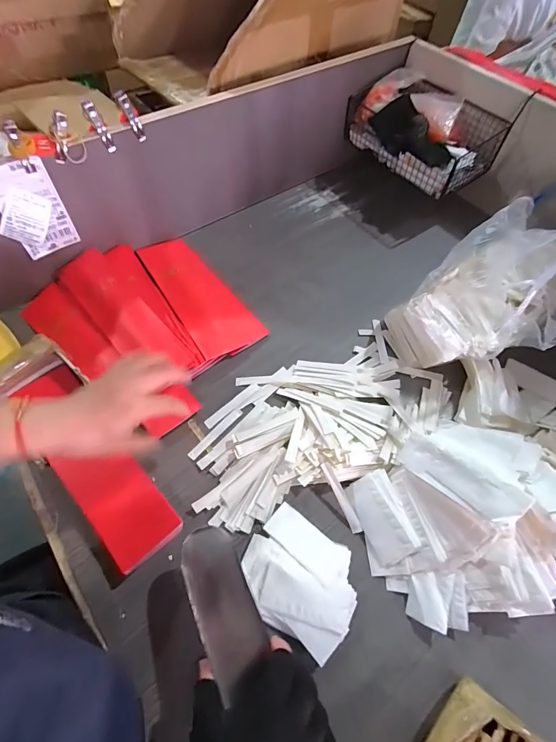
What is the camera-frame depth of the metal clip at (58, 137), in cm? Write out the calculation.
Edges: (59, 111), (59, 163)
Actual size across the line of sight: about 6.8 cm
Size in the image = 163 - 111 = 52 px
Focal length: about 350 px
Distance = focal length * actual size / size in the image = 350 * 6.8 / 52 = 45.8 cm
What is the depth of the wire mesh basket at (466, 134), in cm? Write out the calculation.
Edges: (347, 104), (520, 115)
Actual size across the line of sight: about 34.1 cm
Size in the image = sqrt((520 - 347)^2 + (115 - 104)^2) = 173 px
Distance = focal length * actual size / size in the image = 350 * 34.1 / 173 = 69.0 cm
